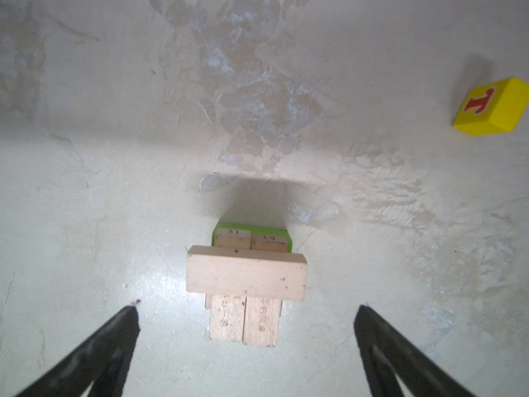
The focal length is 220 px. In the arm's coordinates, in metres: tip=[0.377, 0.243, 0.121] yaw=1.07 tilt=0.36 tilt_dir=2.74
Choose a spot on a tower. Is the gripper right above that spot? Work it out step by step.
Tower: at (246, 273)
Going straight down, the gripper lands at: (247, 273)
Error right in the picture ≈ 0.000 m
Error up in the picture ≈ 0.000 m
Picture right, in the arm's axes = (cos(yaw), sin(yaw)) = (cos(1.07), sin(1.07)) = (0.480, 0.877)
Picture up, in the arm's axes = (-sin(yaw), cos(yaw)) = (-0.877, 0.480)
Move = error right · picture right + error up · picture up = 0.000 · (0.480, 0.877) + 0.000 · (-0.877, 0.480) = (0.000, 0.000) m
Goal = tip + move = (0.377, 0.243) + (0.000, 0.000) = (0.377, 0.243) m
Length of the move = √(0.000² + 0.000²) = 0.000 m
Lined up (within 0.02 m)? 0.000 < 0.02, so yes
